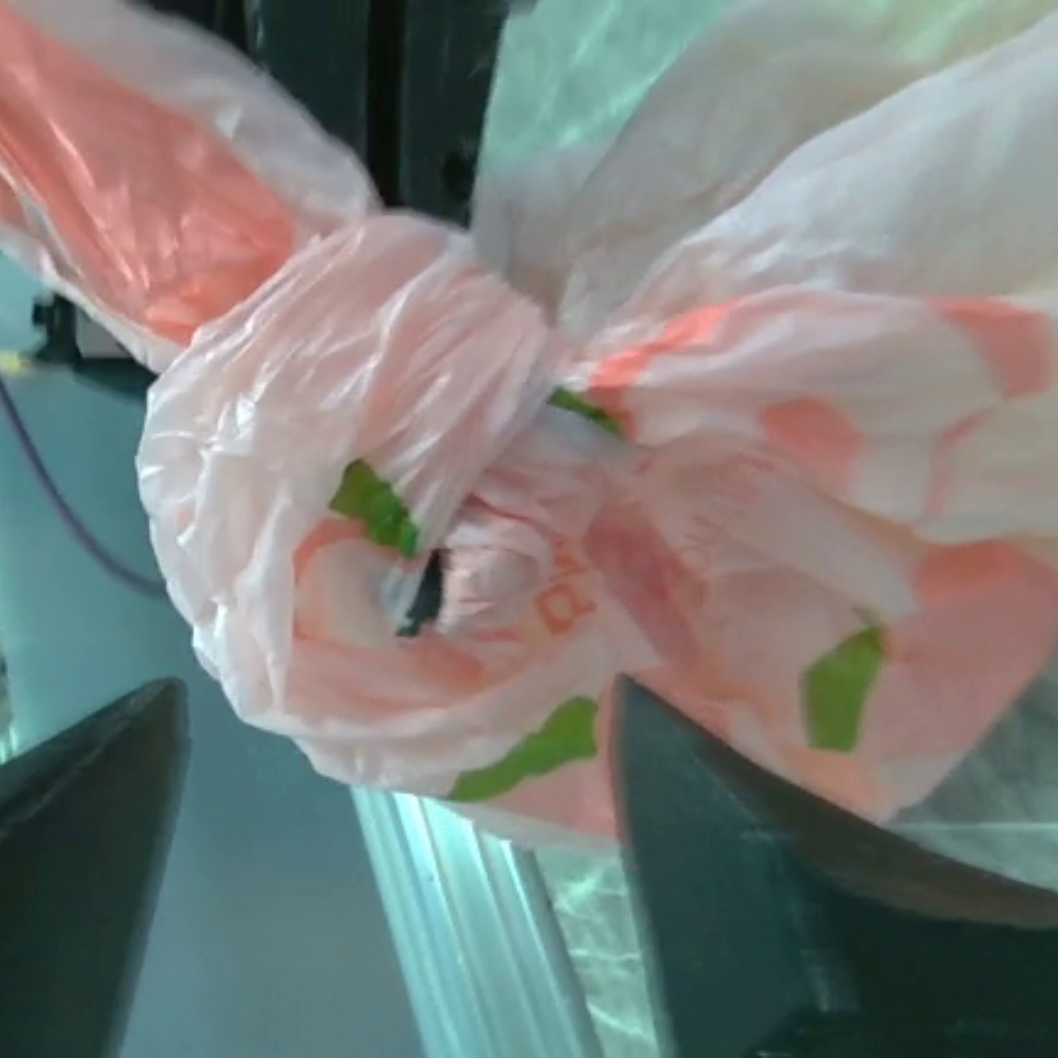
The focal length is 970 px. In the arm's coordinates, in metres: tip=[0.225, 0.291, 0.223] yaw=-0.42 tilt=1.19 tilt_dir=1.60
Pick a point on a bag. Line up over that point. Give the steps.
Bag: at (787, 397)
Going straight down, the gripper lands at: (724, 699)
Gap right in the image: about 0.042 m
Gap up in the image: about 0.049 m
Image right, in the arm's axes = (cos(yaw), sin(yaw)) = (cos(-0.42), sin(-0.42)) = (0.913, -0.408)
Image up, in the arm's axes = (-sin(yaw), cos(yaw)) = (0.408, 0.913)
Move = gap right * image right + gap up * image up = 0.042 * (0.913, -0.408) + 0.049 * (0.408, 0.913) = (0.058, 0.028) m
Goal = tip + move = (0.225, 0.291) + (0.058, 0.028) = (0.283, 0.319) m
Distance to move = sqrt(0.058^2 + 0.028^2) = 0.064 m
Lined up before moving (within 0.02 m)? 0.064 >= 0.02, so no
